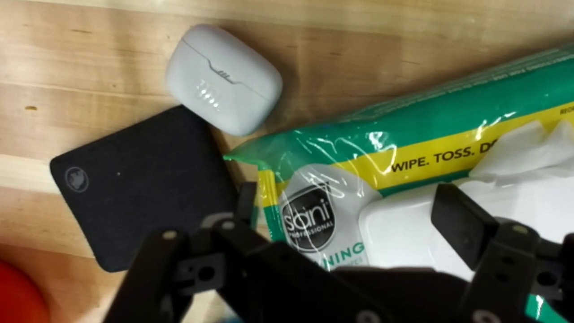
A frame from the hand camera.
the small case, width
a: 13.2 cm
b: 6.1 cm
b

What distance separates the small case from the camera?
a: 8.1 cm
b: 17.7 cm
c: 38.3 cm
b

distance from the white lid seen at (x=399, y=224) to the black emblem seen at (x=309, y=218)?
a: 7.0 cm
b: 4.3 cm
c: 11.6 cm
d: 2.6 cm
b

